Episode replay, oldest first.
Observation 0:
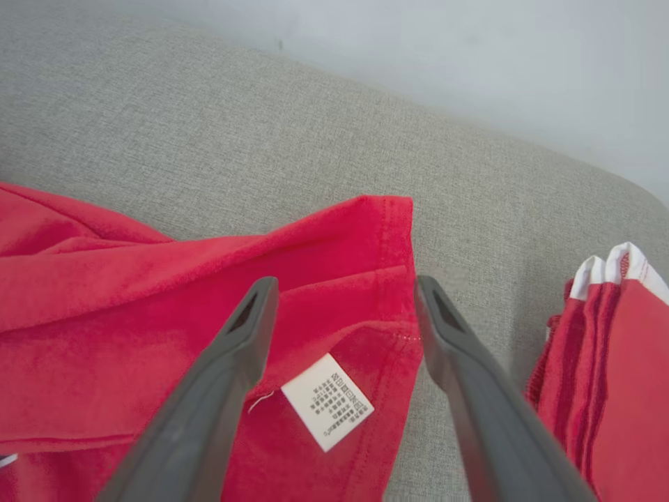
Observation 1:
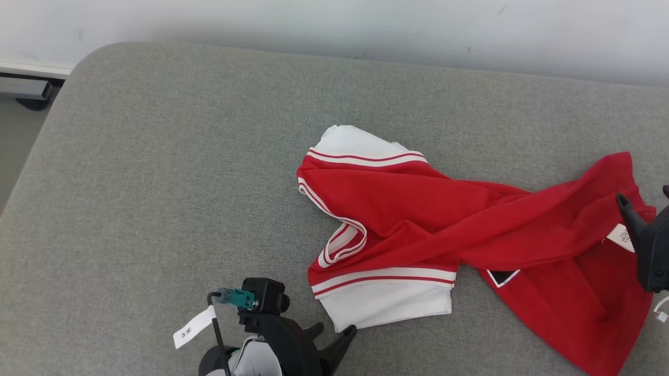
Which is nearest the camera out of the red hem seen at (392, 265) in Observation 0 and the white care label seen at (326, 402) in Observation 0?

white care label

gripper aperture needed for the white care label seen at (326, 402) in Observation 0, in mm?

24

